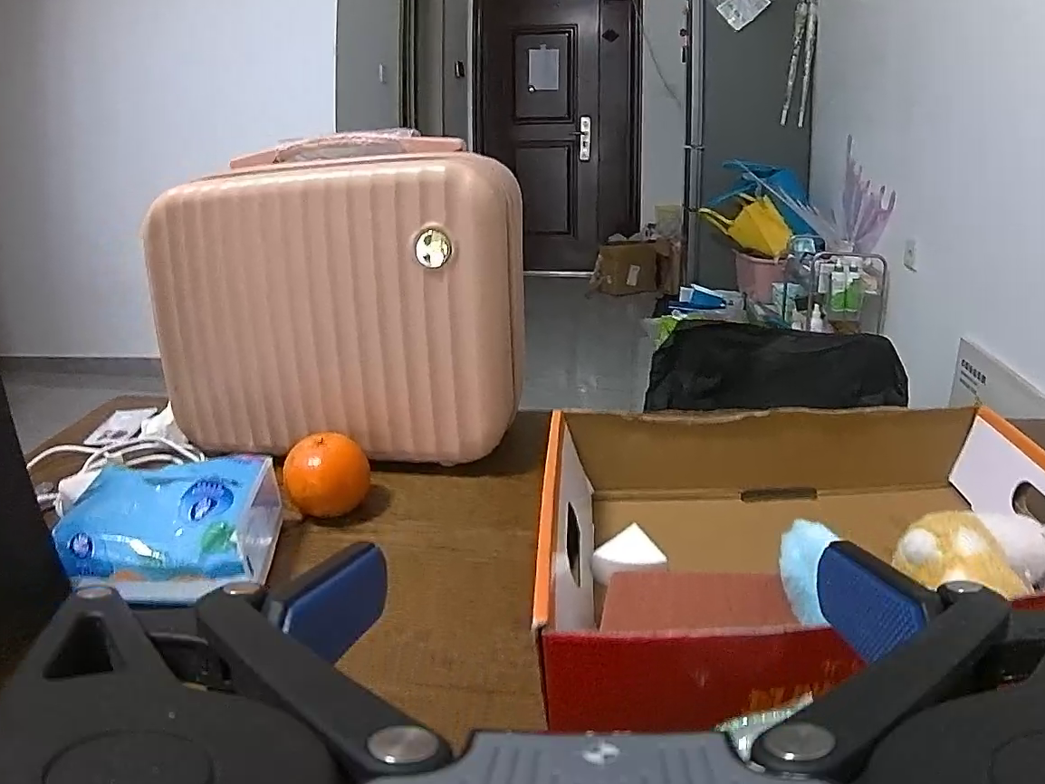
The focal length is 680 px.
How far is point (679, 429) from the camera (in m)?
0.464
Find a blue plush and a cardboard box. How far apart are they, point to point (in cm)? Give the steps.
Blue plush: at (796, 549), depth ≈ 30.3 cm
Cardboard box: at (625, 267), depth ≈ 425.1 cm
Gap in the image plane ≈ 80.3 cm
Depth gap = 425.1 - 30.3 = 394.8 cm
Distance = sqrt(gap in the image plane^2 + depth gap^2) = sqrt(80.3^2 + 394.8^2) = 402.9 cm
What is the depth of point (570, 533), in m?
0.380
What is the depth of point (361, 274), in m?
0.454
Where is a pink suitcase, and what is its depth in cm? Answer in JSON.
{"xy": [338, 288], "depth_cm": 45.7}
